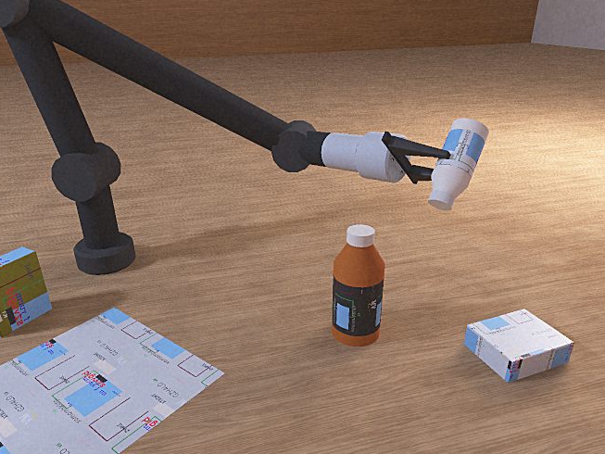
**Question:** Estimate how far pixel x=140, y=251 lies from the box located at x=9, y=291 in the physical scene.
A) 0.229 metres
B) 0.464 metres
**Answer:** A

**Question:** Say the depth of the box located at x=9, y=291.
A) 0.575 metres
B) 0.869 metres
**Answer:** A

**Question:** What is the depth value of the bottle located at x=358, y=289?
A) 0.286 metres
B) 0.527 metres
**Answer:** B

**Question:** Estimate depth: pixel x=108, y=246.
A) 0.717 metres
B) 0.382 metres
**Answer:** A

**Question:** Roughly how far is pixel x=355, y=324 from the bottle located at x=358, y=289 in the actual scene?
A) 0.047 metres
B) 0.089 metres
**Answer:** A

